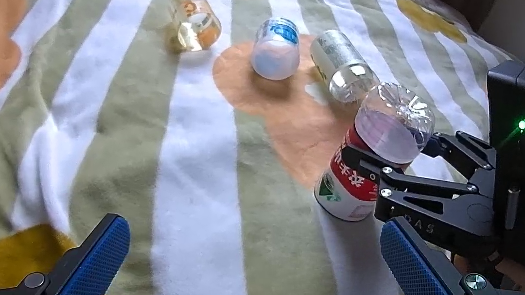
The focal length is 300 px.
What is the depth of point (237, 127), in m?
0.303
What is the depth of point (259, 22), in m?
0.470
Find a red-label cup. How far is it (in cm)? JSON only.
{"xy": [347, 181], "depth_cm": 23.7}
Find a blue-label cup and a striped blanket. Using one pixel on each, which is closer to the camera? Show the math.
Blue-label cup: at (276, 54), depth ≈ 35.4 cm
Striped blanket: at (13, 107), depth ≈ 24.5 cm
Comparison: 24.5 < 35.4
Closer: striped blanket
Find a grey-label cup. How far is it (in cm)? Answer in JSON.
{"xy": [340, 63], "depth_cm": 35.7}
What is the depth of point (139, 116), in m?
0.284
